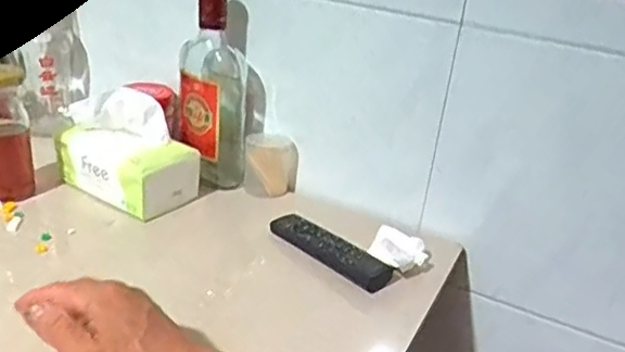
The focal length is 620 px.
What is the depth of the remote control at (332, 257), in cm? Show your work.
Opposite edges: (276, 218), (387, 283)
Real size parallel to the image plane ≈ 13.3 cm
Apparent size = √((387 - 276)² + (283 - 218)²) = 129 px
Distance = focal length × real size / apparent size = 620 × 13.3 / 129 = 63.9 cm
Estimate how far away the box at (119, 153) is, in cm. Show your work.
Opposite edges: (56, 155), (200, 155)
Real size parallel to the image plane ≈ 16.5 cm
Apparent size = 200 - 56 = 144 px
Distance = focal length × real size / apparent size = 620 × 16.5 / 144 = 71.0 cm
